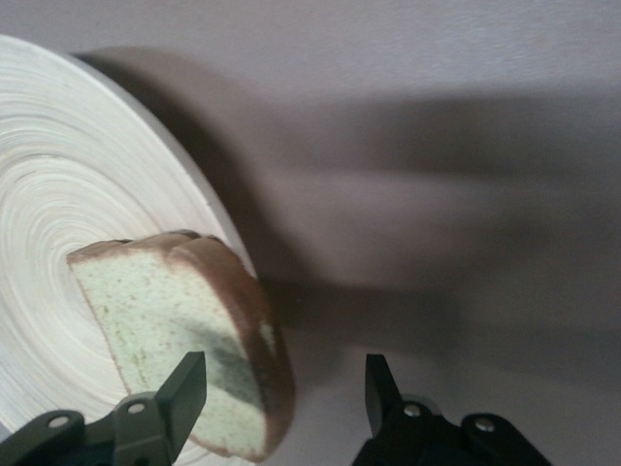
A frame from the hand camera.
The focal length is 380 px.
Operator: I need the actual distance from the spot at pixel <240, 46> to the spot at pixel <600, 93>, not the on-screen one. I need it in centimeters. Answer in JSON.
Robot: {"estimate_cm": 14.6}
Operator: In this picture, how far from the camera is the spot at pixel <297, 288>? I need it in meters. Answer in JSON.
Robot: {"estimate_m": 0.204}
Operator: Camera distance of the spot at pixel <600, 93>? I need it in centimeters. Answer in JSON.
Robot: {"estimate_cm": 13.1}
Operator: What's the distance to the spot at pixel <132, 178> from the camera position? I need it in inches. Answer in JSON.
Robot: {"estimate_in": 7.5}
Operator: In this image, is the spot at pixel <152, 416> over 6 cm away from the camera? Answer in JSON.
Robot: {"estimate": true}
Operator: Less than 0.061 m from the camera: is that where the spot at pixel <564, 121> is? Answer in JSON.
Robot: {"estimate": false}
